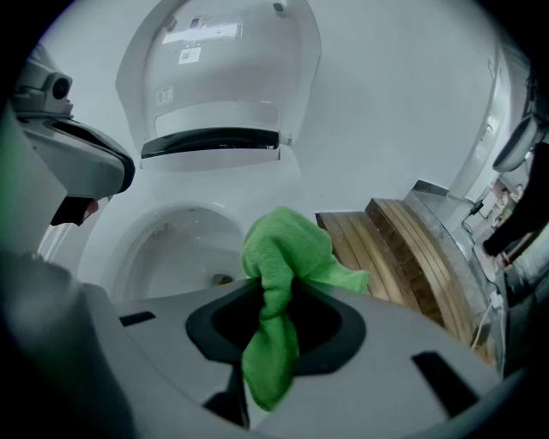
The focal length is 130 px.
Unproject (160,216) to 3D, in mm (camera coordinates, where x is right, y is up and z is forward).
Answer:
(-202, 1, 181)

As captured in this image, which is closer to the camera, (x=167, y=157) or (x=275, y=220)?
(x=275, y=220)

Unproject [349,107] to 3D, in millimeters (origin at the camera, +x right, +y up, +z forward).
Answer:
(268, 403, 352)

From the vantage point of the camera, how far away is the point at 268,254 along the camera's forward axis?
9.7 centimetres

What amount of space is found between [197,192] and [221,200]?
0.05 m

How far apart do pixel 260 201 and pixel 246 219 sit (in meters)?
0.03

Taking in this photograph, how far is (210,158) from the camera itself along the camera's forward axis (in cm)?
20.1

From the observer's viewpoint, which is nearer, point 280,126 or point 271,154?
point 271,154

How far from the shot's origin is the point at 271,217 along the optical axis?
10.9cm

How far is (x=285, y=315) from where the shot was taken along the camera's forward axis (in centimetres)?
9.3

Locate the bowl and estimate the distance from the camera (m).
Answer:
(176,249), 0.298 m

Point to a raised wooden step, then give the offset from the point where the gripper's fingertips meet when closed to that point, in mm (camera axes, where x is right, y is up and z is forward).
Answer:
(386,249), offset (576, -118, 434)

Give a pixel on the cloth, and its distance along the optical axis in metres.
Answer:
(279,284), 0.091 metres

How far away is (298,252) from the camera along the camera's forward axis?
10.0 cm

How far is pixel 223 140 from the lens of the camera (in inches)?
7.80

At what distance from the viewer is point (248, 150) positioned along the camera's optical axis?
209 mm

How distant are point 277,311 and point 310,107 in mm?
540

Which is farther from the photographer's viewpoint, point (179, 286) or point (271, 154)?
point (179, 286)

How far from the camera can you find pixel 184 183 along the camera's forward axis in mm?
197

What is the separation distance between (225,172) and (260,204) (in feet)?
0.30
